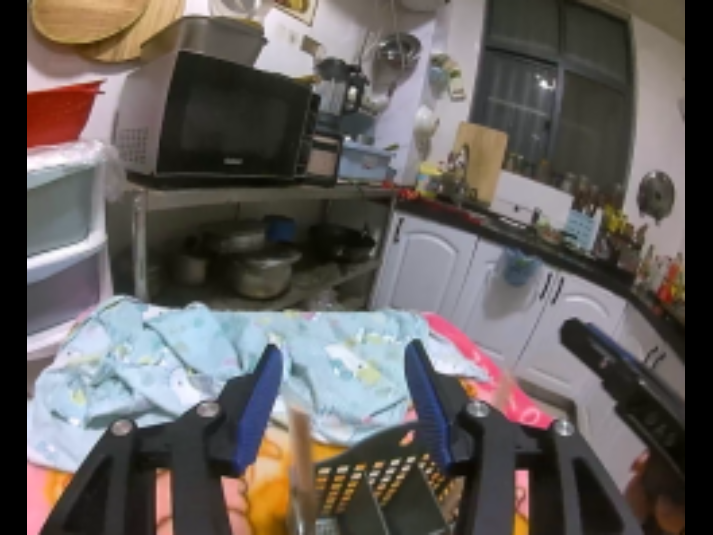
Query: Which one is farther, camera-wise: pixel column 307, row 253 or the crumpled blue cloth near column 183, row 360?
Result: Pixel column 307, row 253
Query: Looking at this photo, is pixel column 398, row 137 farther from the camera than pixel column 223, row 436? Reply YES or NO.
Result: YES
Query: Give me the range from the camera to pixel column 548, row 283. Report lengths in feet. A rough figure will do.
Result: Approximately 4 ft
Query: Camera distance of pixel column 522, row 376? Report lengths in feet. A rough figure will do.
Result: Approximately 4 ft
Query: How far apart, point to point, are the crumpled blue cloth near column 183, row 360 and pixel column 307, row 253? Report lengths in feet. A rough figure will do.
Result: Approximately 3 ft
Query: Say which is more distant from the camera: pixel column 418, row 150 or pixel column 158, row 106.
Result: Pixel column 418, row 150
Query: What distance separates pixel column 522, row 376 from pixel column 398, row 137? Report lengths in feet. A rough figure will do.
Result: Approximately 5 ft
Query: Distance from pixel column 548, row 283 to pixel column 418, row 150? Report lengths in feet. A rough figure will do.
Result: Approximately 4 ft
